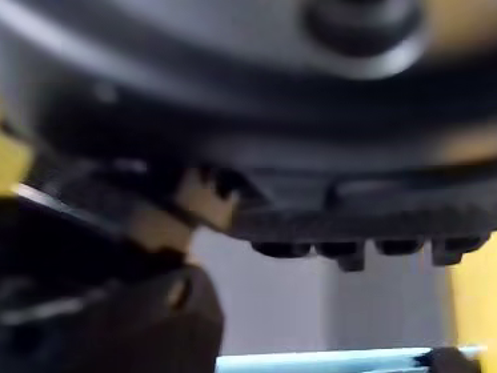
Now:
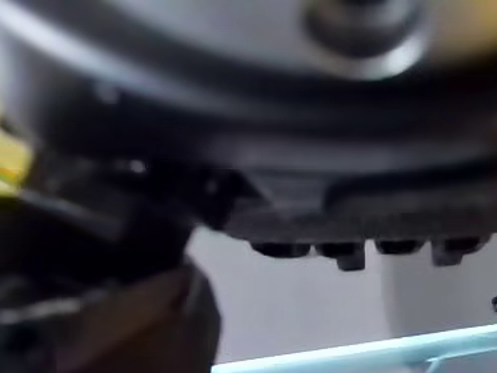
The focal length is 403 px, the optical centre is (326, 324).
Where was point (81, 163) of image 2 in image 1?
on the gripper
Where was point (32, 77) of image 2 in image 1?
on the gripper
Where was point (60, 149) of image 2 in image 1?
on the gripper
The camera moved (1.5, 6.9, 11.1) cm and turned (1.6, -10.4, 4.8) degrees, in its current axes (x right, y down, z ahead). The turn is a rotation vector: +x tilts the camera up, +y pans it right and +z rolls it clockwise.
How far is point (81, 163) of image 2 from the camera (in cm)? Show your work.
In image 1: it moves with the camera, so can't triangulate
Depth: about 5.5 cm
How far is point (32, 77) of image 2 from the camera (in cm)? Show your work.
In image 1: it moves with the camera, so can't triangulate
Depth: about 4.8 cm
